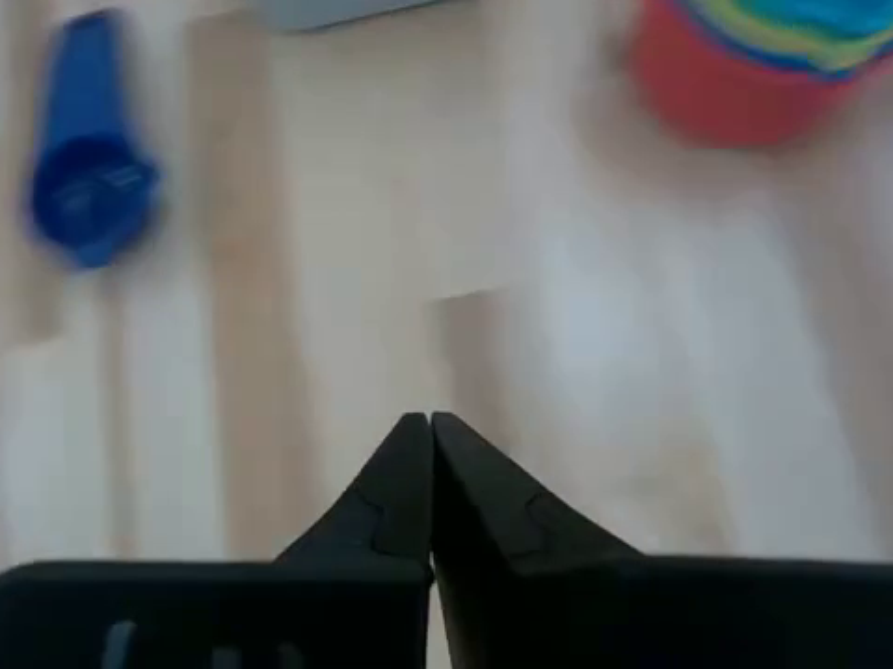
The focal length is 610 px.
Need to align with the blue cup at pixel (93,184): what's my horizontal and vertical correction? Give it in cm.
Left: 12.8 cm, up: 2.7 cm.

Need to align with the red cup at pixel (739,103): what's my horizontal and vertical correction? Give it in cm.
Right: 11.7 cm, up: 5.9 cm.

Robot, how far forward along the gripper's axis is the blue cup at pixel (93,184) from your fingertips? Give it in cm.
16.7 cm.

